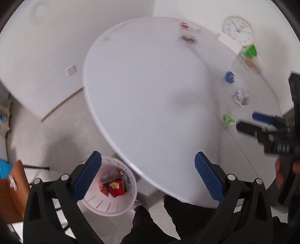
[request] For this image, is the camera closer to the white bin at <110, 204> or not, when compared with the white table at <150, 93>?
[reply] no
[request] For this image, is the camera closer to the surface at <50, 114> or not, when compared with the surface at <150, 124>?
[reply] no
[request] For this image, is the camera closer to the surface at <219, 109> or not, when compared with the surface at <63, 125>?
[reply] yes
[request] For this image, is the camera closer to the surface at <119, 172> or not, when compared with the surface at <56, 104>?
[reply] yes
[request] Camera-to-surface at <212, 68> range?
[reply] 35.1 cm
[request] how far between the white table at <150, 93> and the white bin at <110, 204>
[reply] 48.4 cm
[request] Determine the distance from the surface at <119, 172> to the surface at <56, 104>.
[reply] 104.0 cm
